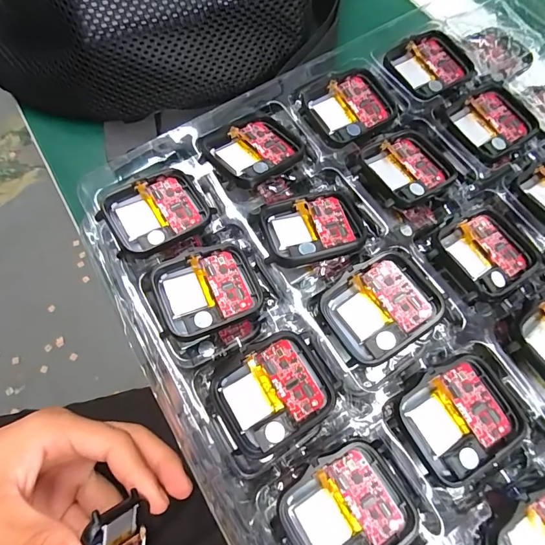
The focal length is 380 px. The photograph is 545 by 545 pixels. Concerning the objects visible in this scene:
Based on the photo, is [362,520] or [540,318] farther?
[540,318]

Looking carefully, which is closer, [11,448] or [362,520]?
[362,520]

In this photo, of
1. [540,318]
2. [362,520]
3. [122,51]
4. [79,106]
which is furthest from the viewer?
[79,106]

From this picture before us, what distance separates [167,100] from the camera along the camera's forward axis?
0.25m

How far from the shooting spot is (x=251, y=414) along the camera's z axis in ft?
0.50

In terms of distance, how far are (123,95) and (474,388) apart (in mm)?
254

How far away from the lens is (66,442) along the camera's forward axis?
21.3 centimetres

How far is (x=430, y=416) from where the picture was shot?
150 mm

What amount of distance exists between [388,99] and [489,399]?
15.4 cm

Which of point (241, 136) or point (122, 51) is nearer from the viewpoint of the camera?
point (241, 136)

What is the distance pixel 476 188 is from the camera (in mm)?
182

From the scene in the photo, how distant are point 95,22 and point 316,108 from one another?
0.446ft

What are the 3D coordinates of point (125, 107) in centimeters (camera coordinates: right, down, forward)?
(-9.5, -10.7, 25.0)

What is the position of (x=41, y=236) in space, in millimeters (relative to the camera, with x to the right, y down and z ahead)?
(-613, -95, 1021)

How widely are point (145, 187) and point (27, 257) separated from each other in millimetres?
1002

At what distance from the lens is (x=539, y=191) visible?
0.610 feet

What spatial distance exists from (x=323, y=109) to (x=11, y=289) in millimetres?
1028

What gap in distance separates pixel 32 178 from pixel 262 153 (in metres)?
1.12

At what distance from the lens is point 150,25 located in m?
0.23

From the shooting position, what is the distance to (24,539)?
179 millimetres

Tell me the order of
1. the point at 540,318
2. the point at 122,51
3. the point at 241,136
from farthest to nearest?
the point at 122,51 > the point at 241,136 > the point at 540,318

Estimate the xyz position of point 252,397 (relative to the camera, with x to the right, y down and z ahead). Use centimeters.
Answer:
(-0.8, 5.0, 15.5)

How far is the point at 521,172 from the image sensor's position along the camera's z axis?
186mm
